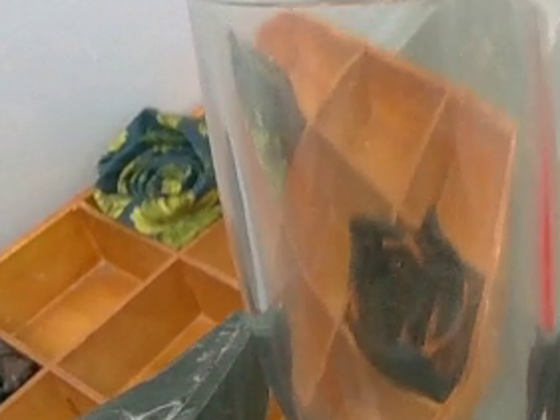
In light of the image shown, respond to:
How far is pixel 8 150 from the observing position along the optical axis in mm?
448

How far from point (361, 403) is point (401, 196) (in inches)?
1.34

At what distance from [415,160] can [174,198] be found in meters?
0.334

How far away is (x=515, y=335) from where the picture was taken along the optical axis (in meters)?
0.106

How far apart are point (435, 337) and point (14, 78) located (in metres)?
0.376

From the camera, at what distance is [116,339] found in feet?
1.312

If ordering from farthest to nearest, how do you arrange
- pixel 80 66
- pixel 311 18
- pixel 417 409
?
pixel 80 66 → pixel 417 409 → pixel 311 18

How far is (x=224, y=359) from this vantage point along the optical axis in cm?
12.1

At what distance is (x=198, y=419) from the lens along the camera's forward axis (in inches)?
3.89

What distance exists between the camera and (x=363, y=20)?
0.087 m

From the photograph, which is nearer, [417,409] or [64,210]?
[417,409]

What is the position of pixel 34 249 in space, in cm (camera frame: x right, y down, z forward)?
(-13.2, 2.3, 45.5)

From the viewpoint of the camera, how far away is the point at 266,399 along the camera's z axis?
14.4 centimetres

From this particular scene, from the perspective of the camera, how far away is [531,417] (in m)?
0.116

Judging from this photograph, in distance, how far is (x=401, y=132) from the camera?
0.091m

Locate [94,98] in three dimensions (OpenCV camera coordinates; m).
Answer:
(-0.103, -0.063, 0.472)

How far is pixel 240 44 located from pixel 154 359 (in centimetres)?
34.6

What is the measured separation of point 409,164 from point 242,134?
0.073 ft

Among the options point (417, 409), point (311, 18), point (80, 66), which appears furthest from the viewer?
point (80, 66)

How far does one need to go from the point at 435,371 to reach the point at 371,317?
12mm

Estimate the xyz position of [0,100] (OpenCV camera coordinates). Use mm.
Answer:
(-141, -56, 434)

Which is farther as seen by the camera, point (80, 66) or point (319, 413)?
point (80, 66)
